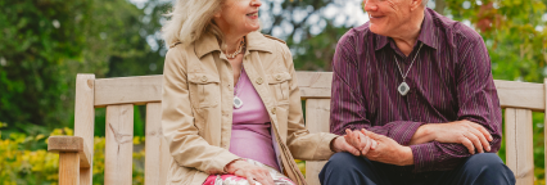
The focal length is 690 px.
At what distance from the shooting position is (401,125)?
2.57 meters

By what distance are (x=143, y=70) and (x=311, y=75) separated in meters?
18.6

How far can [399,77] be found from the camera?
269 centimetres

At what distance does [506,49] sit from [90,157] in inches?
172

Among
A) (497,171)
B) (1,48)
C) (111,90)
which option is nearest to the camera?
(497,171)

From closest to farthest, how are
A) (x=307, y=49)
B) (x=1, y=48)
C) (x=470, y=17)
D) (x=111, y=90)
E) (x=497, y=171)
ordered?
(x=497, y=171) → (x=111, y=90) → (x=470, y=17) → (x=1, y=48) → (x=307, y=49)

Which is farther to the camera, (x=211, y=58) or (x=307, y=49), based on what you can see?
(x=307, y=49)

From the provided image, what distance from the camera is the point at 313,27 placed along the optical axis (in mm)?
15320

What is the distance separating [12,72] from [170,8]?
6.68m

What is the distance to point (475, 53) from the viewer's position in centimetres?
264

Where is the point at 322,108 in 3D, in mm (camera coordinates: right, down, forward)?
(230, 74, 3196)

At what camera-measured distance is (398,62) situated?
270 cm

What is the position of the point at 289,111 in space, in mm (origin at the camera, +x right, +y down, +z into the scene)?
(67, 77, 2841)

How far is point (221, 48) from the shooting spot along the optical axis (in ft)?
9.13

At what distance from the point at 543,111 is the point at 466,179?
0.93 meters

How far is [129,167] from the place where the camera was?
10.3 ft

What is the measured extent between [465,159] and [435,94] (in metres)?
0.31

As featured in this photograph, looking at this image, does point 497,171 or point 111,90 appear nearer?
point 497,171

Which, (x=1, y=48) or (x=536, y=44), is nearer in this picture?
(x=536, y=44)

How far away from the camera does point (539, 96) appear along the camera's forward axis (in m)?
3.08

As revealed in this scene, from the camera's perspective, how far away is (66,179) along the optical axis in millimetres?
2541

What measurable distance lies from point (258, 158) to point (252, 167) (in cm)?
23

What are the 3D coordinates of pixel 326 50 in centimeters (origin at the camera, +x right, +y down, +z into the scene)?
(85, -66, 1095)
